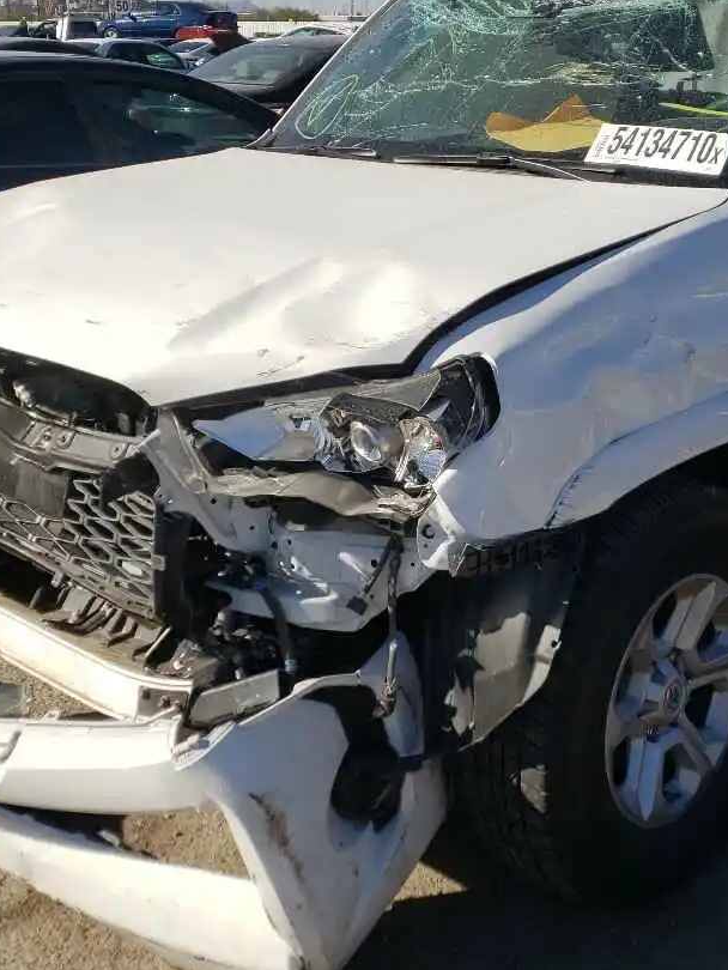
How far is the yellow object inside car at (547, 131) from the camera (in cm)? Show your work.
Edges: (495, 139), (597, 116)
Real size ≈ 25.8 cm
Size in the image = sqrt((597 - 495)^2 + (139 - 116)^2) = 105 px
Focal length ≈ 1500 px
Depth = focal length * real size / size in the image = 1500 * 25.8 / 105 = 368.6 cm
